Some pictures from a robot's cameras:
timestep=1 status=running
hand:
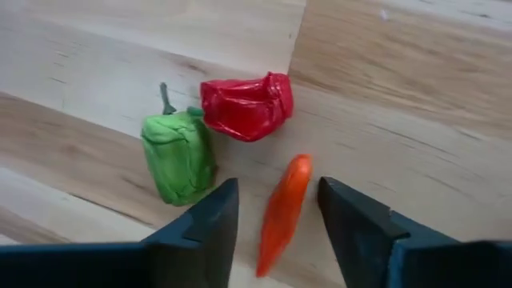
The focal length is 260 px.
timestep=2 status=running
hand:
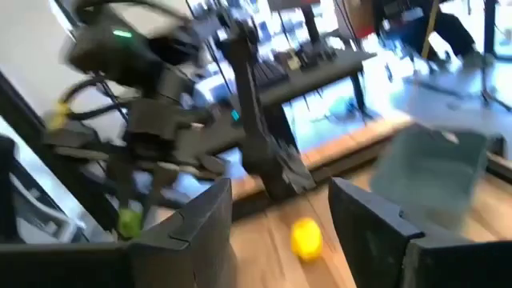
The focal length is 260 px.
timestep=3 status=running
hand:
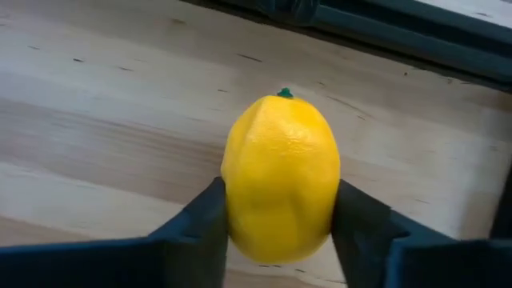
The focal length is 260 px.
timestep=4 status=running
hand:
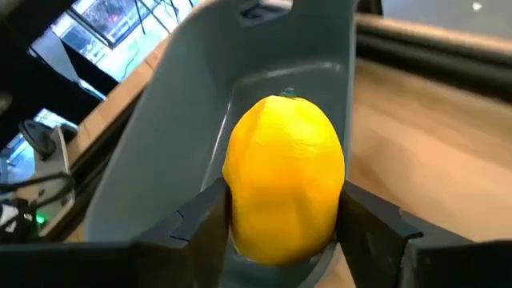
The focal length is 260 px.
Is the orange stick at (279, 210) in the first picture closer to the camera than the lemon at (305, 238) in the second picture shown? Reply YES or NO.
YES
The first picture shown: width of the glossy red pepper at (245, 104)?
2.2 cm
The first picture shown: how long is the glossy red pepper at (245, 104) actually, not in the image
3.2 cm
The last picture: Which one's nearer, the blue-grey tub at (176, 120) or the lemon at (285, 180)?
the lemon
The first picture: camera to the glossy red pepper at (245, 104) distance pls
9.0 cm
